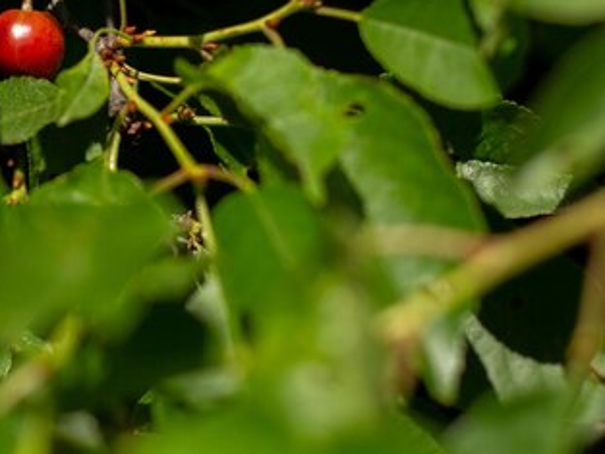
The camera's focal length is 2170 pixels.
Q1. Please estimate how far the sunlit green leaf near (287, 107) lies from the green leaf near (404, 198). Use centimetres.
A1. about 2.6 centimetres

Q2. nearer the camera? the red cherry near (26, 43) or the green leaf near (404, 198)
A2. the green leaf

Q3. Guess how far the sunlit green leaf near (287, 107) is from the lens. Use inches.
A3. about 15.1 inches

